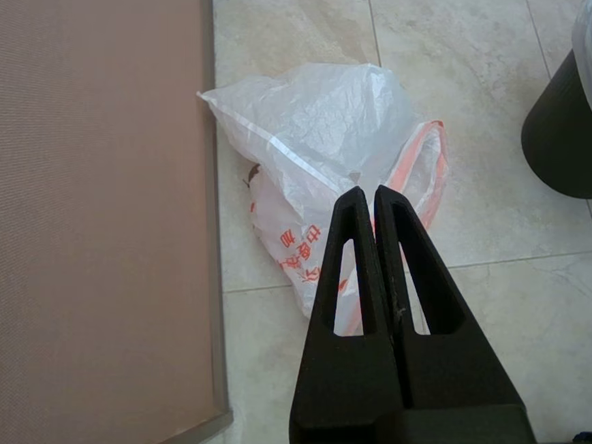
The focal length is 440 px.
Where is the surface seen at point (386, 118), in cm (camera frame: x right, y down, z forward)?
(12.5, -14.3, 60.5)

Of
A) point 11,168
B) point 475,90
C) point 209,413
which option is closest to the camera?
point 11,168

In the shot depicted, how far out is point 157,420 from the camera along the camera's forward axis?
0.446 m

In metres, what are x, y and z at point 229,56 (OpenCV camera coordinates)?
(-0.121, -0.302, 0.824)

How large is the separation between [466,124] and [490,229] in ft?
0.641

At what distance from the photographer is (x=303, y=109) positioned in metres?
0.579

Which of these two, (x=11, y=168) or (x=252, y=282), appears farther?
(x=252, y=282)

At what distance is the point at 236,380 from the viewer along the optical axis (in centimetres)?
62.7

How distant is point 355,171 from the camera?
1.928 feet

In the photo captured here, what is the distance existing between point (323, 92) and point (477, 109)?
335 millimetres

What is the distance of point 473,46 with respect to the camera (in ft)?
2.666

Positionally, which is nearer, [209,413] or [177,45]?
[209,413]

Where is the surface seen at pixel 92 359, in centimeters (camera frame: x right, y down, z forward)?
(-16.0, 10.9, 36.5)

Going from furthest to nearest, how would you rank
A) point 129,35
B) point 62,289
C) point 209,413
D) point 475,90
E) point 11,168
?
point 475,90 > point 209,413 > point 129,35 > point 62,289 > point 11,168

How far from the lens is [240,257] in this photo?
0.682 meters

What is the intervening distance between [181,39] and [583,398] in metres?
0.778

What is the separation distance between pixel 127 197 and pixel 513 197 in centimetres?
58.2

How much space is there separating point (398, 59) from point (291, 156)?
1.262 feet

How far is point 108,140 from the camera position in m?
0.422

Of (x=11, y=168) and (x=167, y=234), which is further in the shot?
(x=167, y=234)

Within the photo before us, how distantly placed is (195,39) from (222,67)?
0.336ft

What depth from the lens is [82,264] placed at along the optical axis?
36.4cm

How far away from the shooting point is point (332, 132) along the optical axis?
0.575 m
